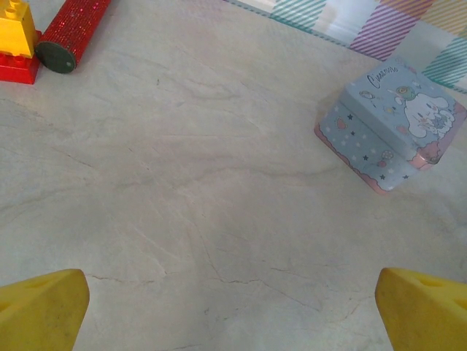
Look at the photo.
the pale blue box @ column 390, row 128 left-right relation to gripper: right
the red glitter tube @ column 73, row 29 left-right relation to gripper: left
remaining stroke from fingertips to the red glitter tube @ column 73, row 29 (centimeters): 27.0
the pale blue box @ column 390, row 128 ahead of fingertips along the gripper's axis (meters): 0.230
